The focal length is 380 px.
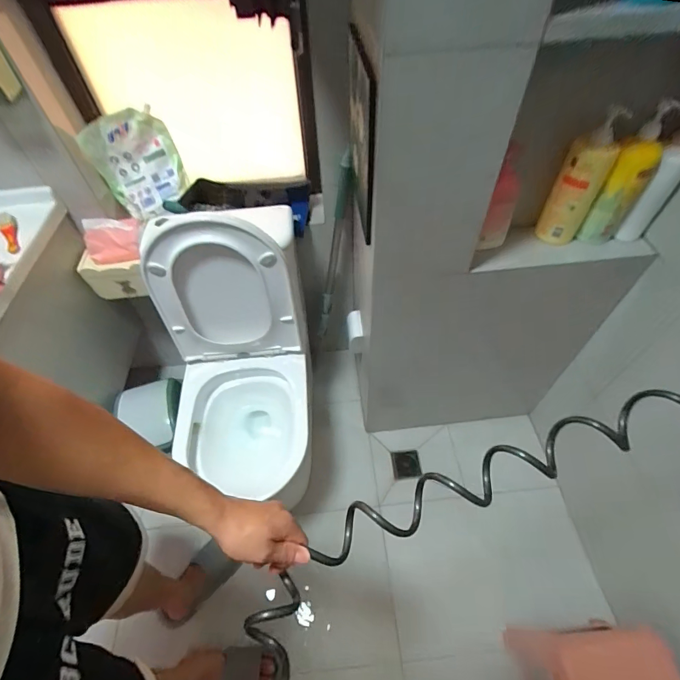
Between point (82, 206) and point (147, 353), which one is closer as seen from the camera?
point (82, 206)

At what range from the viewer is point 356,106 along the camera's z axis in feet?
2.105

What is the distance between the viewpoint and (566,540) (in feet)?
3.716

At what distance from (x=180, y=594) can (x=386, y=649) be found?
0.592 metres

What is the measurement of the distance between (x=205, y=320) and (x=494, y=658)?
3.844 feet

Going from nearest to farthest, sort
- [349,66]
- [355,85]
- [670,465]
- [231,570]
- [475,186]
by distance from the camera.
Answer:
[349,66] → [355,85] → [475,186] → [670,465] → [231,570]

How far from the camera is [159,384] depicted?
1.192 meters

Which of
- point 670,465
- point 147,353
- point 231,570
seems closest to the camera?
point 670,465

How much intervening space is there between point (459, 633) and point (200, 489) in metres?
1.040

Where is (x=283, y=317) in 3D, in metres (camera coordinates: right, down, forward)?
(-0.156, -0.061, 1.032)

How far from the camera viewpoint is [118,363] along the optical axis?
4.493 feet

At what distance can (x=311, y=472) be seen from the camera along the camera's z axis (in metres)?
1.424

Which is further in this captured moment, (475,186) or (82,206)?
(82,206)

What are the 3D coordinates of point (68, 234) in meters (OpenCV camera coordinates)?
(-0.749, -0.289, 1.035)

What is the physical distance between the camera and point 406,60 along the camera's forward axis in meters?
0.397

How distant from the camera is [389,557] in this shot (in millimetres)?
1230

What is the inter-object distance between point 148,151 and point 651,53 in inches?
44.28

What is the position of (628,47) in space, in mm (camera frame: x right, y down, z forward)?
(454, -461, 591)

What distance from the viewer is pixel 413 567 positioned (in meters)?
1.200

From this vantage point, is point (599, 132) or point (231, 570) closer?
point (599, 132)

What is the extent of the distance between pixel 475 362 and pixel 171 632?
46.39 inches

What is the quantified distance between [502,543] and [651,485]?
450mm

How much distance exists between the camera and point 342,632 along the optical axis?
3.531 ft
